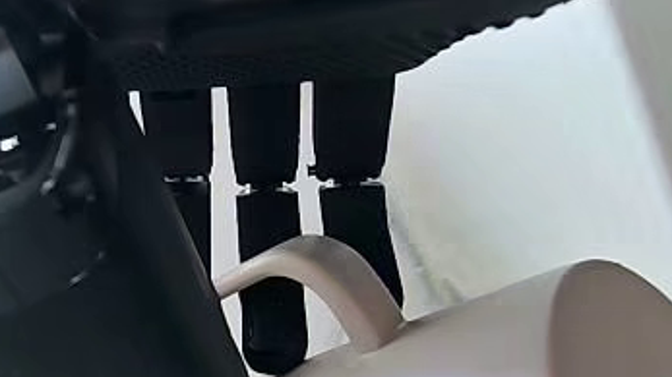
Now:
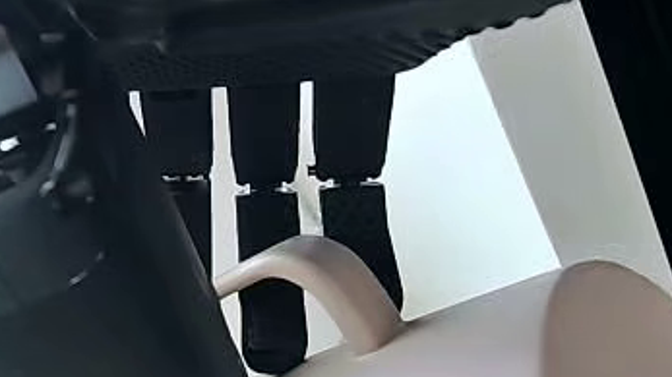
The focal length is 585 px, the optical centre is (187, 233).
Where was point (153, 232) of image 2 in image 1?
on the gripper
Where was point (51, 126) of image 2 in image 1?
on the gripper
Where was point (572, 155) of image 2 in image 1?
out of view
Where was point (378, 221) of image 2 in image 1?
on the gripper
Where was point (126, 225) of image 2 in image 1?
on the gripper
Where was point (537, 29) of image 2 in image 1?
out of view
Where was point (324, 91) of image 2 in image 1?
on the gripper
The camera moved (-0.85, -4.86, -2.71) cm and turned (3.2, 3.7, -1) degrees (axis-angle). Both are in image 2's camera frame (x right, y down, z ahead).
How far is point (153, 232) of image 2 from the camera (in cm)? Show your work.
Match in image 1: it moves with the camera, so can't triangulate
Depth ≈ 6.5 cm
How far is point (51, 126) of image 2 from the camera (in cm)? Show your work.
Match in image 1: it moves with the camera, so can't triangulate
Depth ≈ 5.9 cm
